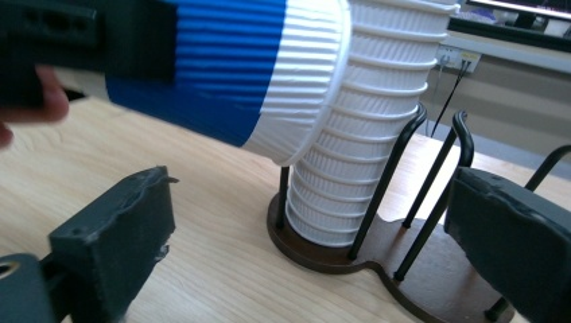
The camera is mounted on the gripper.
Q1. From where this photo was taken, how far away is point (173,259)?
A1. In camera coordinates, point (173,259) has a depth of 223 mm.

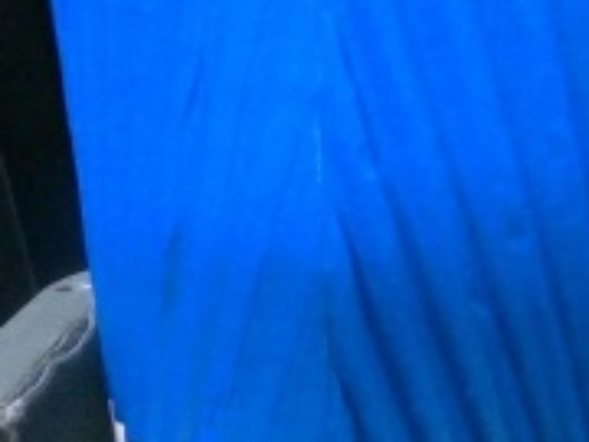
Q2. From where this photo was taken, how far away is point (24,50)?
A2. In camera coordinates, point (24,50) has a depth of 1231 mm.

